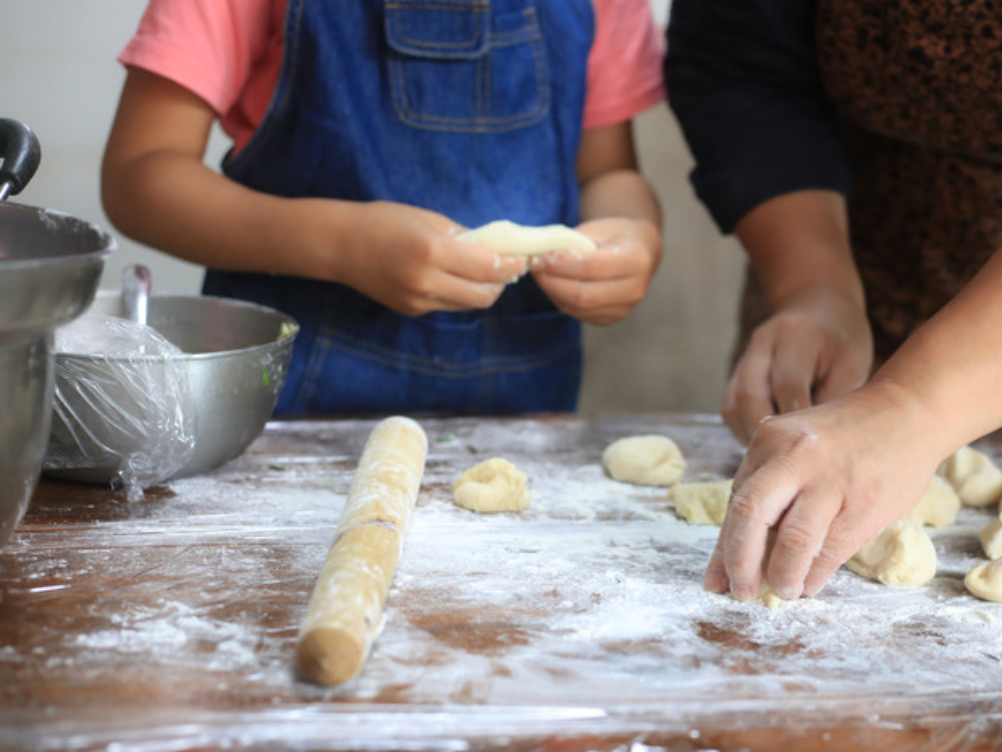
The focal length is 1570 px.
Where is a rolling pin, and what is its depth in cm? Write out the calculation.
Location: (362, 555)
Endpoints: (324, 684), (408, 419)
Size in the image = √((408 − 324)² + (684 − 419)²) = 278 px
Physical size ≈ 17.5 cm
Distance from the camera = focal length × physical size / size in the image = 1570 × 17.5 / 278 = 98.8 cm
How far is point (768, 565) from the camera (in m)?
1.01
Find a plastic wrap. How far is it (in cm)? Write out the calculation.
Location: (120, 403)
Endpoints: (92, 314), (143, 495)
Size in the image = √((143 − 92)² + (495 − 314)²) = 188 px
Physical size ≈ 13.1 cm
Distance from the camera = focal length × physical size / size in the image = 1570 × 13.1 / 188 = 109.4 cm
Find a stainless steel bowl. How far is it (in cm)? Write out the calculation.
Location: (212, 376)
Endpoints: (50, 443), (296, 330)
Size in the image = √((296 − 50)² + (443 − 330)²) = 271 px
Physical size ≈ 19.8 cm
Distance from the camera = focal length × physical size / size in the image = 1570 × 19.8 / 271 = 114.7 cm
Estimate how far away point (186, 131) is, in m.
1.36
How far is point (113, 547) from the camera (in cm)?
104.7
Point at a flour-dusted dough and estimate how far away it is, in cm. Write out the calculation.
Location: (527, 238)
Endpoints: (459, 235), (593, 241)
Size in the image = √((593 − 459)² + (241 − 235)²) = 134 px
Physical size ≈ 11.1 cm
Distance from the camera = focal length × physical size / size in the image = 1570 × 11.1 / 134 = 130.1 cm
